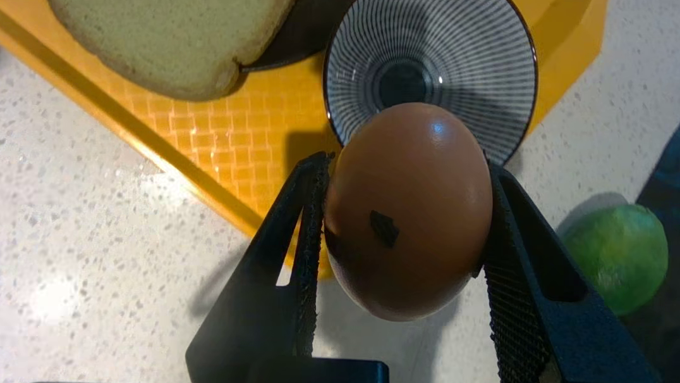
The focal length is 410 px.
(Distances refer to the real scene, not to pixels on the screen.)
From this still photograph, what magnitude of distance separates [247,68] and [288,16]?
36 mm

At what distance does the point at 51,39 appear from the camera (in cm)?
22.0

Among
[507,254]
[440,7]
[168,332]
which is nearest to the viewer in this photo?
[507,254]

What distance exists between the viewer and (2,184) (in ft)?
0.761

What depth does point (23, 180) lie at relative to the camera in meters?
0.233

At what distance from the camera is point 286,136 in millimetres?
252

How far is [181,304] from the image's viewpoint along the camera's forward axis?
26.3cm

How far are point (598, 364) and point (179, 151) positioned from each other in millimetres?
229

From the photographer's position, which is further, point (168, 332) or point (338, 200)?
point (168, 332)

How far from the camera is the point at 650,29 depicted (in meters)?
0.285

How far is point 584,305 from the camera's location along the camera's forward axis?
7.3cm

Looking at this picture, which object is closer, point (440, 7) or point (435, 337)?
point (440, 7)

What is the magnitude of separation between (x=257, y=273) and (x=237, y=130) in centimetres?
17.6

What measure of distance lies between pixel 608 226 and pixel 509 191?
21.2 cm

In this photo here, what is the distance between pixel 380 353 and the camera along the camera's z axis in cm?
29.4

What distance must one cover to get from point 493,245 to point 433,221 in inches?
0.78

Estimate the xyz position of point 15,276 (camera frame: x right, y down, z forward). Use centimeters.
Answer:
(-18.5, 4.8, 24.2)

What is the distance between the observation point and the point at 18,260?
24.1 centimetres

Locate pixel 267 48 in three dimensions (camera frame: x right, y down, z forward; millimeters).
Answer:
(-39, -78, 223)

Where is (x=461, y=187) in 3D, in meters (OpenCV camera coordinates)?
(0.027, -0.001, 0.088)

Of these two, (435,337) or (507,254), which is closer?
(507,254)

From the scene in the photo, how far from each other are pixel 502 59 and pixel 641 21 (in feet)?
0.507

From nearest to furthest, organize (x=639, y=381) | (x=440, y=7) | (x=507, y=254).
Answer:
(x=639, y=381), (x=507, y=254), (x=440, y=7)
